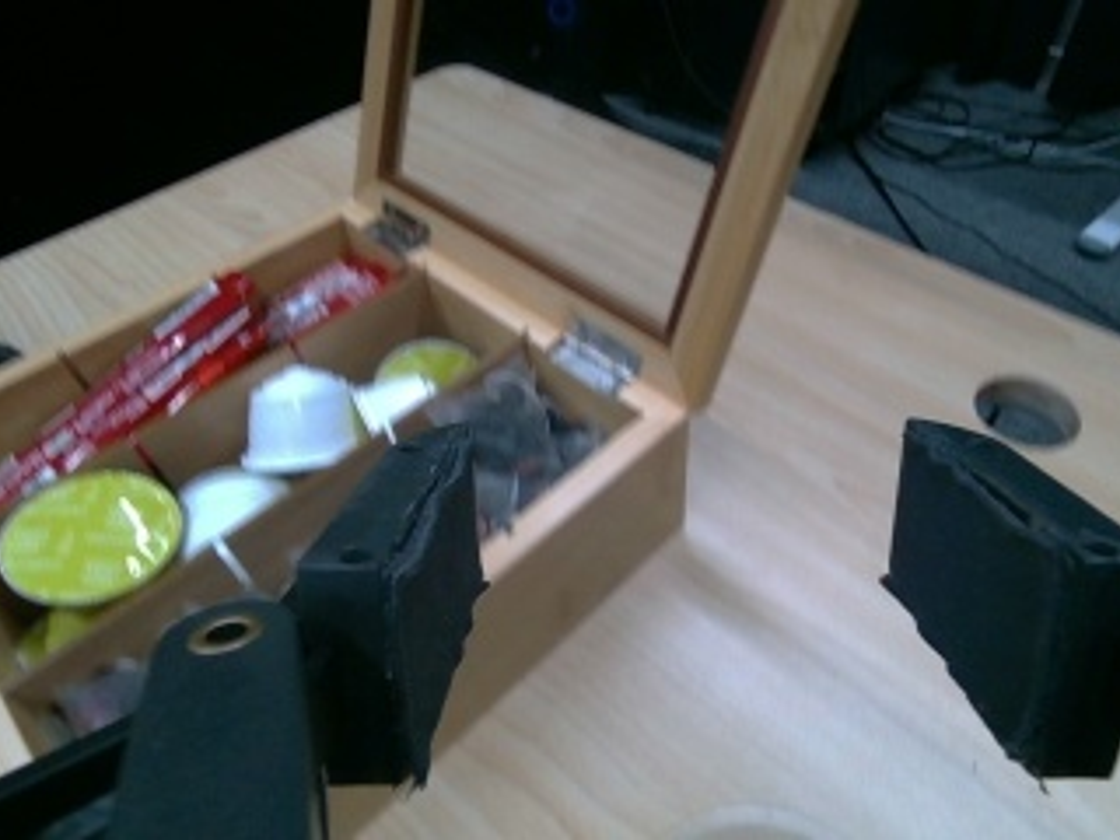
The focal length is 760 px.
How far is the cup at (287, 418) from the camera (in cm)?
29.0
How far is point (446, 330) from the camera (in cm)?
35.8
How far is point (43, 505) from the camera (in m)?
0.264
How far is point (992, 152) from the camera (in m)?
1.776
